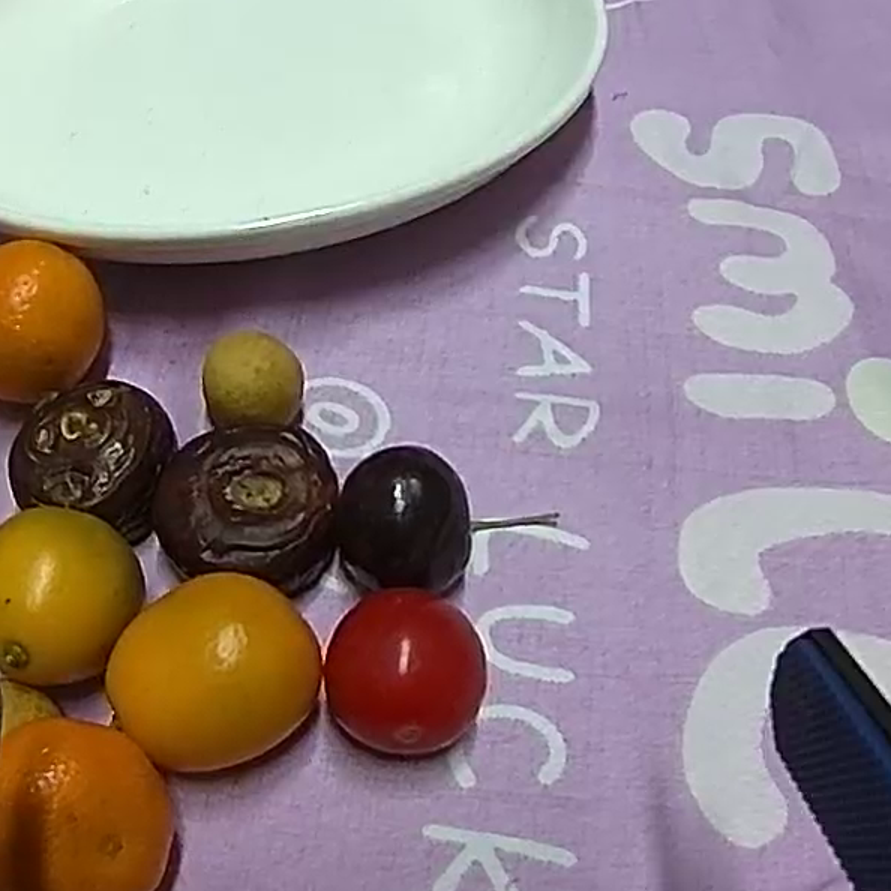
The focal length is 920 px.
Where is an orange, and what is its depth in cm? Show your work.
Location: (218, 669)
Opposite edges: (157, 600), (269, 749)
Apparent span = √((269 - 157)² + (749 - 600)²) = 186 px
Physical span ≈ 3.4 cm
Distance from the camera = focal length · physical span / apparent span = 920 · 3.4 / 186 = 16.8 cm
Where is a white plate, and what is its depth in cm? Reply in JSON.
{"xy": [234, 60], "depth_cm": 31.4}
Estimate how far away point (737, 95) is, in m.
0.314
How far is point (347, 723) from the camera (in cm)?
16.0
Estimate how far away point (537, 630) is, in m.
0.188
